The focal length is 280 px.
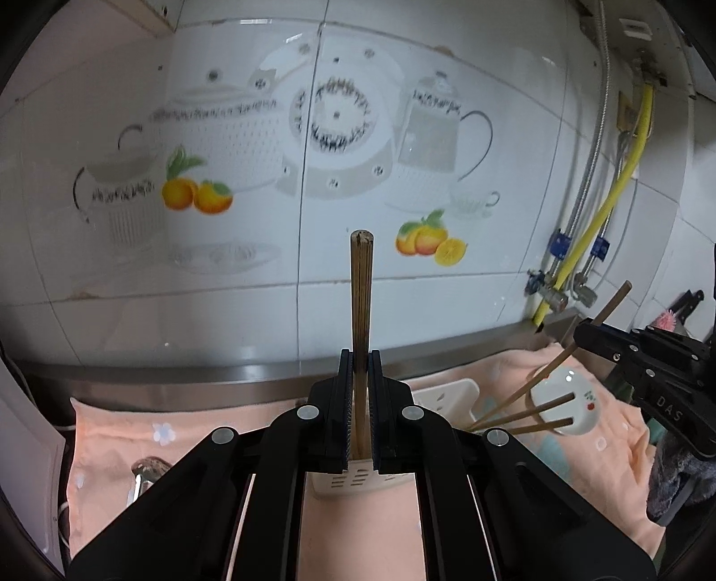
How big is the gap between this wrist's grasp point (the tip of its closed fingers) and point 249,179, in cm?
17.1

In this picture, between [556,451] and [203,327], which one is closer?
[203,327]

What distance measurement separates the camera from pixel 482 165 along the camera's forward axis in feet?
0.859

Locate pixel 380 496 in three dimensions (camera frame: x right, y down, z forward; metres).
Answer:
(0.026, 0.269, 0.282)

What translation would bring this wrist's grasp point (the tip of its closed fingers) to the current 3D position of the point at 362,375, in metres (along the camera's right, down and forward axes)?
(0.001, 0.005, -0.008)

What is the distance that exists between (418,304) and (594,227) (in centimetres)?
34.1

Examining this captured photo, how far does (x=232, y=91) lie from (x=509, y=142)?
0.291 metres

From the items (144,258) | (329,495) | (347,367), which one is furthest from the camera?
(329,495)

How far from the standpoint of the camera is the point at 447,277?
335 millimetres

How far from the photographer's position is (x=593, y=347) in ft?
0.444

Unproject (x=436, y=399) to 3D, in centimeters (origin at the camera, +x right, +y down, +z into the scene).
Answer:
(8.8, 12.9, 29.5)

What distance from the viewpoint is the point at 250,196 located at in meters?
0.211

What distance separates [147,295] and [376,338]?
0.278 metres

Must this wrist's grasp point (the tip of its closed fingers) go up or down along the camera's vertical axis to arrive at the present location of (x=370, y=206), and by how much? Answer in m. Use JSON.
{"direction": "up", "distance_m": 0.112}

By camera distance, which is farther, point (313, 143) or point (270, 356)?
point (270, 356)

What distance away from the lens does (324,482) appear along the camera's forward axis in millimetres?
232

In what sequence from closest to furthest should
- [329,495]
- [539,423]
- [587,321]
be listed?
1. [587,321]
2. [329,495]
3. [539,423]

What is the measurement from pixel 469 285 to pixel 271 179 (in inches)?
11.05

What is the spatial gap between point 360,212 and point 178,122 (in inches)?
7.29

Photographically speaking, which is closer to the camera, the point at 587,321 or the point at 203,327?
the point at 587,321

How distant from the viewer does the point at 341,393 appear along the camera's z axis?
9.0cm

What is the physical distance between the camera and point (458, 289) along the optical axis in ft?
1.162

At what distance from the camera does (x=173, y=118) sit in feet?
0.489

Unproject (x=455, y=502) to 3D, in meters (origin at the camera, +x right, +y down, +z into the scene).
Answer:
(0.021, 0.047, 0.045)

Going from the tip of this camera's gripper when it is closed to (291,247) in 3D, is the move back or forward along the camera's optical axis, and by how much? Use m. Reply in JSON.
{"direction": "forward", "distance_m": 0.120}

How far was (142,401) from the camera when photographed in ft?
0.827

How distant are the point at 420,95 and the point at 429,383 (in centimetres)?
37.7
